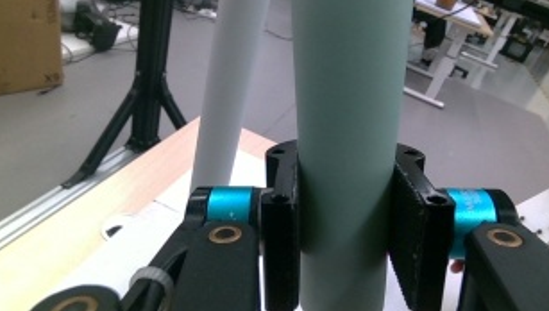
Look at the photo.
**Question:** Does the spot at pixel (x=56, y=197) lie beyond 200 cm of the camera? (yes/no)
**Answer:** No

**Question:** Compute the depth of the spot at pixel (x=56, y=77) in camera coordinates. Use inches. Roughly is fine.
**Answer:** 73 in or so.

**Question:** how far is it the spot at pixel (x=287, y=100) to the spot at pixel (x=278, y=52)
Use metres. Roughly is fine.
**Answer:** Close to 0.80 m.

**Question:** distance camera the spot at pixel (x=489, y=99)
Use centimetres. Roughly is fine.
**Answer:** Maybe 357 cm.

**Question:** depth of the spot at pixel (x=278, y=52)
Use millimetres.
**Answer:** Roughly 3062 mm from the viewpoint.

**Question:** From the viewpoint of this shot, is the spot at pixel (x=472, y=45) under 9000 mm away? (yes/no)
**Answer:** Yes

